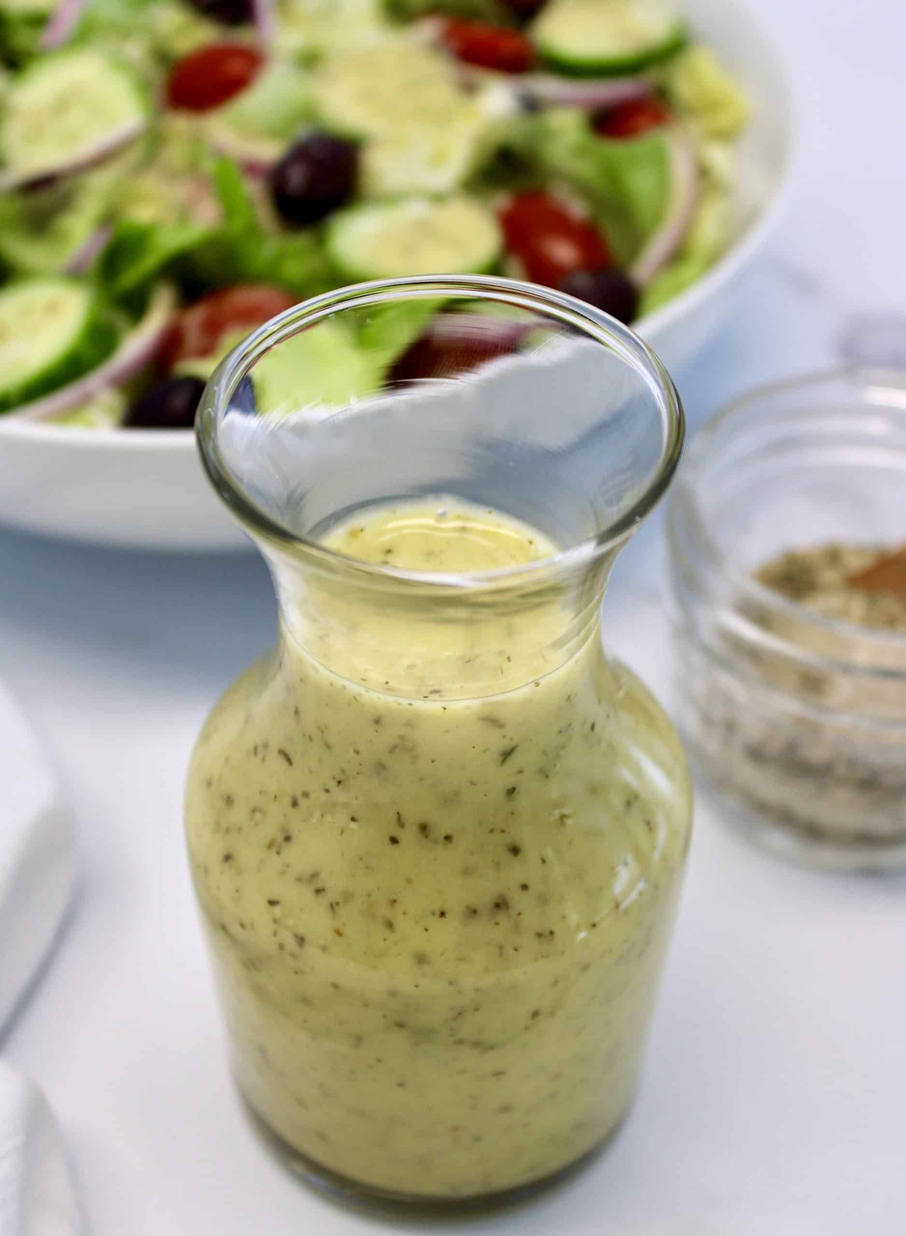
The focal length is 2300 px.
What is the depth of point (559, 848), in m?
0.34
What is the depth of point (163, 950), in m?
0.41
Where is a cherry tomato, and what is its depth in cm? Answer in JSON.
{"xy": [221, 319], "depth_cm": 48.3}
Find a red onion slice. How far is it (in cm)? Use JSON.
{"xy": [110, 367], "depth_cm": 47.6}
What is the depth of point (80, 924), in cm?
41.6
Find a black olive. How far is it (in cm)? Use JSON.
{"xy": [314, 178], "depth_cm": 51.5}
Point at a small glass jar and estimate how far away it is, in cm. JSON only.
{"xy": [438, 744], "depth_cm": 33.1}
